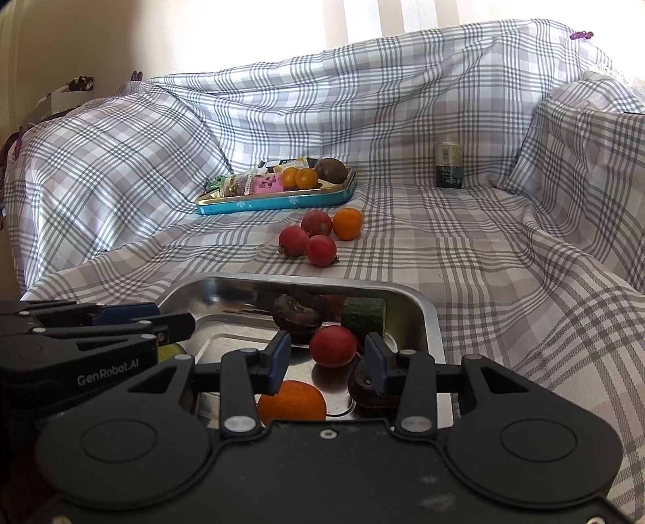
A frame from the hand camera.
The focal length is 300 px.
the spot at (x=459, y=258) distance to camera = 0.306 m
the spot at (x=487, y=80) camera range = 0.445 m
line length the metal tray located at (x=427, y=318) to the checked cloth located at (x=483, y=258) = 0.130 m
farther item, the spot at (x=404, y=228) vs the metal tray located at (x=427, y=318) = The spot at (x=404, y=228)
